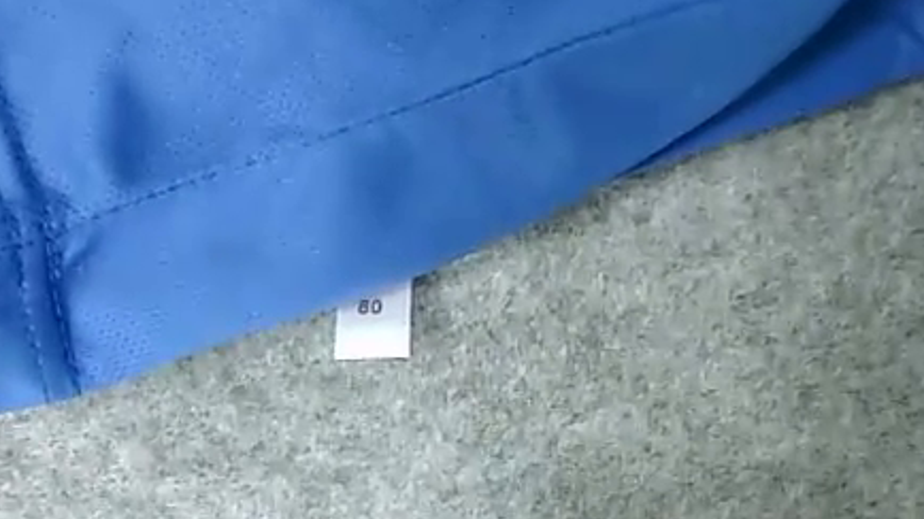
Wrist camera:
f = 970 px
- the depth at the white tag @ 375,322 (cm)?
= 18.3
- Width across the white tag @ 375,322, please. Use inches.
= 0.6
